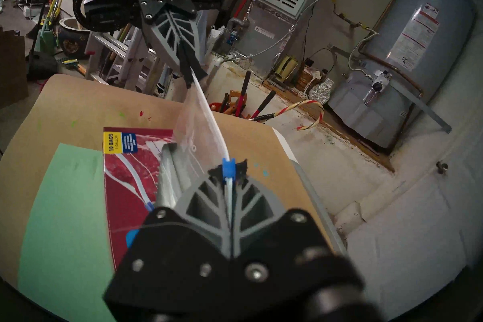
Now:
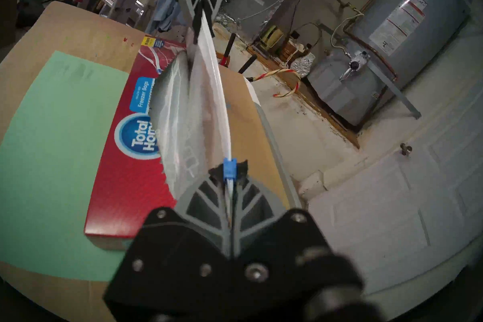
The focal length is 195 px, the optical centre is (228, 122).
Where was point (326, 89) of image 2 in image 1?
[351, 114]
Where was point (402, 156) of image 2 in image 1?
[439, 175]
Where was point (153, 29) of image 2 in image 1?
[168, 76]
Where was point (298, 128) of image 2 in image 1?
[326, 158]
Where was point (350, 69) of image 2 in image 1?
[372, 90]
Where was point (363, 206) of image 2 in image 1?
[405, 235]
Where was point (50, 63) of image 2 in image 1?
[56, 161]
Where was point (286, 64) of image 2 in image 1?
[305, 93]
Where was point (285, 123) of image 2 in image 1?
[313, 155]
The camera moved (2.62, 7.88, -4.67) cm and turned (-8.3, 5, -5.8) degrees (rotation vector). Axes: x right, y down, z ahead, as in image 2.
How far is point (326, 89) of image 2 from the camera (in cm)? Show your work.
In image 1: (351, 114)
Lens distortion: too large to triangulate
Depth ≈ 135.5 cm
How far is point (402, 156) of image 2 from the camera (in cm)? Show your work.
In image 1: (439, 175)
Lens distortion: too large to triangulate
Depth ≈ 102.5 cm
